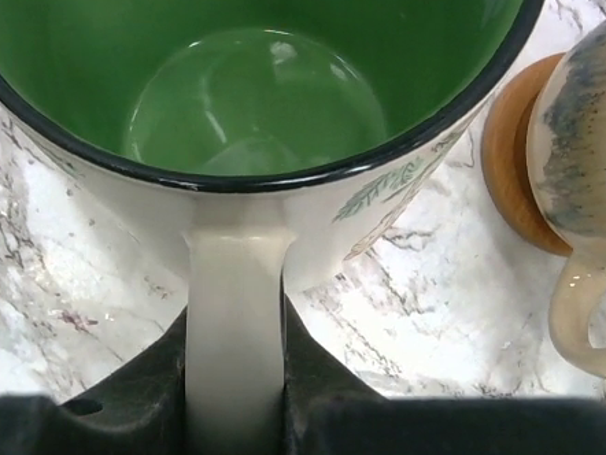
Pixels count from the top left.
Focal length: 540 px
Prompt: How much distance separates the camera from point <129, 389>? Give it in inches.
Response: 3

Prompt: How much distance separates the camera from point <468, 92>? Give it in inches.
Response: 3

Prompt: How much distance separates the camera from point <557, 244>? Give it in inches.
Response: 9

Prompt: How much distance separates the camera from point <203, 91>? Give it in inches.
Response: 7

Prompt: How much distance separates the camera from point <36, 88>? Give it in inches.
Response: 4

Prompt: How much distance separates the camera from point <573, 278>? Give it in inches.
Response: 8

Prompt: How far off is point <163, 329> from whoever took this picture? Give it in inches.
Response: 8

